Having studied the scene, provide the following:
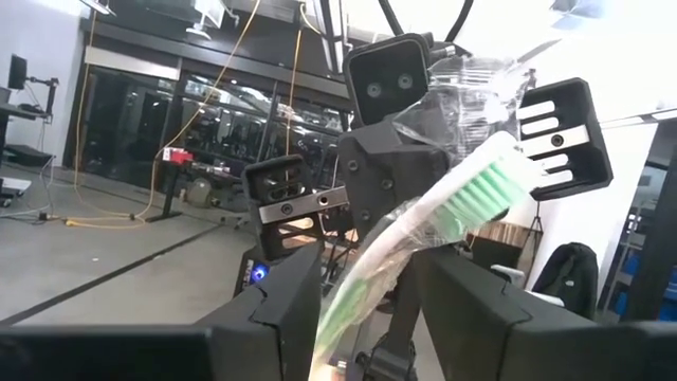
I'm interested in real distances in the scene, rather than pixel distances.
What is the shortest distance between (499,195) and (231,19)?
5.19 m

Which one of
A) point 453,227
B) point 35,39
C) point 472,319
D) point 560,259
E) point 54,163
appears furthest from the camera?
point 54,163

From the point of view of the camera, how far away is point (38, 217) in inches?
124.38

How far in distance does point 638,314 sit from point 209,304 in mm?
2497

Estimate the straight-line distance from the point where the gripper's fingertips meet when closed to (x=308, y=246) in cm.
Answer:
2.2

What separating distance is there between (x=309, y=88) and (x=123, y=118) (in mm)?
2526

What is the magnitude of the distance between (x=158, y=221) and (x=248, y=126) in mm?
1618

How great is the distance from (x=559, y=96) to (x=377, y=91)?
9.4 cm

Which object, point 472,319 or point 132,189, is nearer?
point 472,319

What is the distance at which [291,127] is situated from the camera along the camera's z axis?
4.58m

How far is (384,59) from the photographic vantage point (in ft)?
0.62

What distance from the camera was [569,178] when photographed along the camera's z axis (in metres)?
0.18

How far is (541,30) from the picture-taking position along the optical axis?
11.218ft

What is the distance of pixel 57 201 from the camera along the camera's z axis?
3678 mm

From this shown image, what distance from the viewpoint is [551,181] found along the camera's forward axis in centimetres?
18.1

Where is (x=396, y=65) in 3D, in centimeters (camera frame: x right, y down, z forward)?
(3.1, -7.2, 19.1)

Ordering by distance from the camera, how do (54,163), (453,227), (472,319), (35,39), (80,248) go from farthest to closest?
(54,163) → (35,39) → (80,248) → (453,227) → (472,319)

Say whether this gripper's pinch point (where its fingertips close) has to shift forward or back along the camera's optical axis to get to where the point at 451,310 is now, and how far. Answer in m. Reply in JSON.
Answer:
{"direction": "back", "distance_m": 0.030}

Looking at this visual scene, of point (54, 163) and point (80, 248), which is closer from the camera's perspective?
point (80, 248)

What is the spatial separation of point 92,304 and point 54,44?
3.71 meters

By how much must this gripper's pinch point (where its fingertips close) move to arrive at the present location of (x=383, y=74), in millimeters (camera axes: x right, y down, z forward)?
(14, -86, 83)

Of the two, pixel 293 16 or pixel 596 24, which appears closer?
pixel 596 24

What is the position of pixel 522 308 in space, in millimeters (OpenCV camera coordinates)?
(34, 21, 64)

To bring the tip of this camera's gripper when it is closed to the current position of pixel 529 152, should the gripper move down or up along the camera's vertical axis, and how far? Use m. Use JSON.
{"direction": "up", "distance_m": 0.040}

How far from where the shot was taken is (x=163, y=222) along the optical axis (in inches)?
156.35

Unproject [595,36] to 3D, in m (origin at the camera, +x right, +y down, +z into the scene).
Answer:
(1.990, -1.230, 2.652)

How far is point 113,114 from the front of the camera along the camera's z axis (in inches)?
179.14
